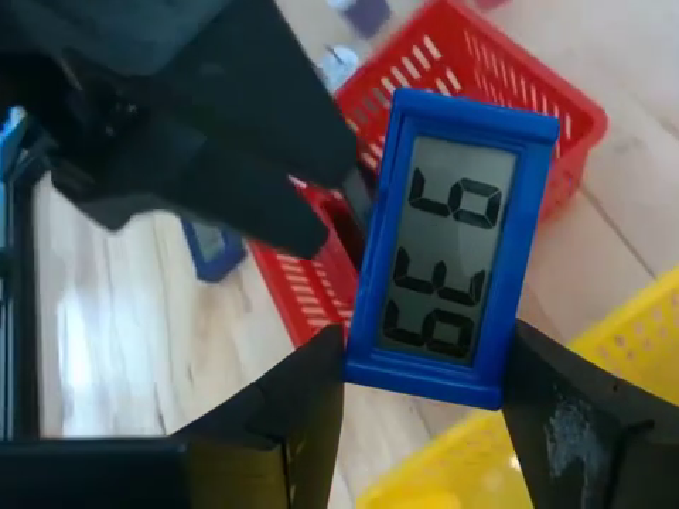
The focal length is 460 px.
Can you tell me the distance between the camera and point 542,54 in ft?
0.77

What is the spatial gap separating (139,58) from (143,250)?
0.34 metres

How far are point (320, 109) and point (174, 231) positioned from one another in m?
0.32

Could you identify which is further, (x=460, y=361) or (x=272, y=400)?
(x=460, y=361)

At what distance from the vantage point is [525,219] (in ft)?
0.31

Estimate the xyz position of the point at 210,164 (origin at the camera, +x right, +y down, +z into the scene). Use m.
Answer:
(-0.040, -0.028, 0.148)

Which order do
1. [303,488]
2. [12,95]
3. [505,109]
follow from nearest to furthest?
[303,488] < [505,109] < [12,95]

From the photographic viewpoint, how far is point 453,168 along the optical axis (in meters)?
0.10

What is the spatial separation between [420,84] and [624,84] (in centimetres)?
9.9

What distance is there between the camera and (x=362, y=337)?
0.327 feet

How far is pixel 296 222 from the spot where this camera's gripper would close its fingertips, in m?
0.06

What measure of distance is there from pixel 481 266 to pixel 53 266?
1.620ft

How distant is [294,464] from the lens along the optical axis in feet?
0.21

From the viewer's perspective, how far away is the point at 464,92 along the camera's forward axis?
0.806 feet

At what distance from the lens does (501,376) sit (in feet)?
0.31

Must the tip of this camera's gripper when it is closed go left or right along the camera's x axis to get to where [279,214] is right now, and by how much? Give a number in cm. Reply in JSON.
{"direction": "left", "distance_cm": 3.9}

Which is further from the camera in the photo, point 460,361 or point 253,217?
point 253,217

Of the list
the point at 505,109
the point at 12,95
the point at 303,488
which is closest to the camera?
the point at 303,488

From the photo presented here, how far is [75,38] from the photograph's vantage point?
0.08 m

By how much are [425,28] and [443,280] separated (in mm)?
166

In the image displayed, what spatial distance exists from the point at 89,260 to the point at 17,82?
347mm

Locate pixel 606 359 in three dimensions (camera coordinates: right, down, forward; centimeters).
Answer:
(9.1, 3.6, 14.8)

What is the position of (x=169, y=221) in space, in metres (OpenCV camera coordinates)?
(-0.138, -0.027, 0.388)

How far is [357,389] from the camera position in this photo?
0.804ft

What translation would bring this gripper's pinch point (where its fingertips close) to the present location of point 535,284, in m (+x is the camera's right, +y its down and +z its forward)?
(0.071, -0.006, 0.098)

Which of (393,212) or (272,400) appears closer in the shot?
(272,400)

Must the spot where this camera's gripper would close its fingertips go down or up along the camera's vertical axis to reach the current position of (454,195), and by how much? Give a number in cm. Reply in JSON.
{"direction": "up", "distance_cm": 3.2}
